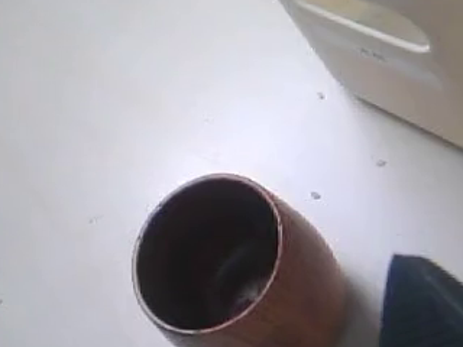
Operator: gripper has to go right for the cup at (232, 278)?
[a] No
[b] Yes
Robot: [b] Yes
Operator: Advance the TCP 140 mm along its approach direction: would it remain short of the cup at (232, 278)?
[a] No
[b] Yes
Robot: [b] Yes
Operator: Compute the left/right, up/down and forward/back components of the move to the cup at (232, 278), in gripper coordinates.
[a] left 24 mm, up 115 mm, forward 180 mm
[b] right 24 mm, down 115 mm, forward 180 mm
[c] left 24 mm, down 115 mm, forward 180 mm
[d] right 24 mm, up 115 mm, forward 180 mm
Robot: [b] right 24 mm, down 115 mm, forward 180 mm
